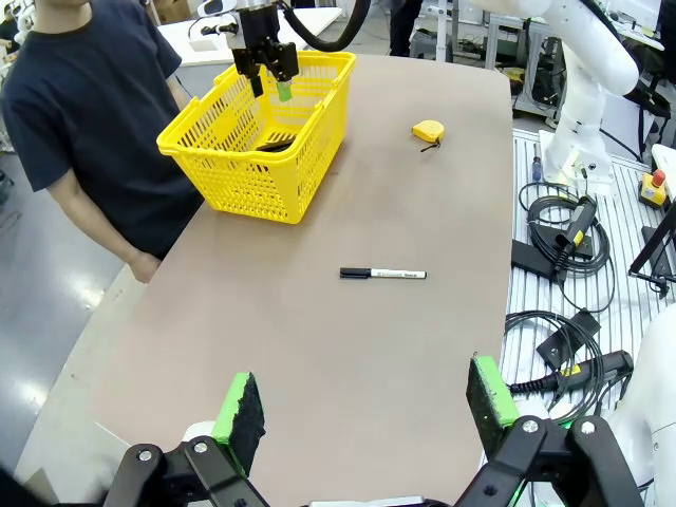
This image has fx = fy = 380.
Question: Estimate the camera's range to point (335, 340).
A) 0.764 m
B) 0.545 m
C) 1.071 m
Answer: B

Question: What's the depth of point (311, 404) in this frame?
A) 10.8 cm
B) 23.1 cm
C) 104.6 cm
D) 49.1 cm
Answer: D

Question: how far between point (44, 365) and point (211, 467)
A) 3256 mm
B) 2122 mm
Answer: B

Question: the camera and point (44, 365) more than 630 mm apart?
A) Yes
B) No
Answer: A

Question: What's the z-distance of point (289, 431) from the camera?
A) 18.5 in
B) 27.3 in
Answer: A

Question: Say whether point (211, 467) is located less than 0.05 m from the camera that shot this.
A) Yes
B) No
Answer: B

